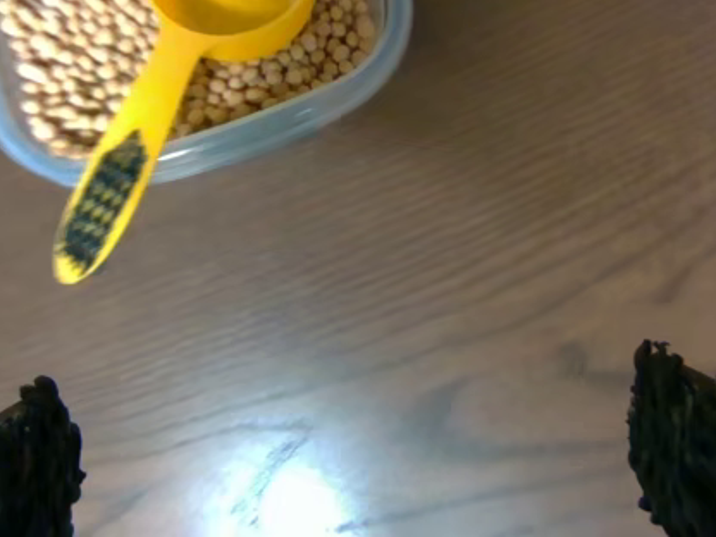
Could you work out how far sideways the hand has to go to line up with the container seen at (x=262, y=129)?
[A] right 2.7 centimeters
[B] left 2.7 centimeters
B

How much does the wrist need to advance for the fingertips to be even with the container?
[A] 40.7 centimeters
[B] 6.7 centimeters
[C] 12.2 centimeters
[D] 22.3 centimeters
C

